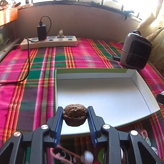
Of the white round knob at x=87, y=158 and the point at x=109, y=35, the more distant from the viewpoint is the point at x=109, y=35.
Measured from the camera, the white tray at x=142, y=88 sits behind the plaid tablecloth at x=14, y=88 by 4 cm.
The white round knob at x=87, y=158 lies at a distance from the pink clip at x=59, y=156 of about 4 cm.
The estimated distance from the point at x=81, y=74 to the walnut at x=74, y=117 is 15 cm.
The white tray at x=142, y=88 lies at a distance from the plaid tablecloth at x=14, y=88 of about 35 cm.
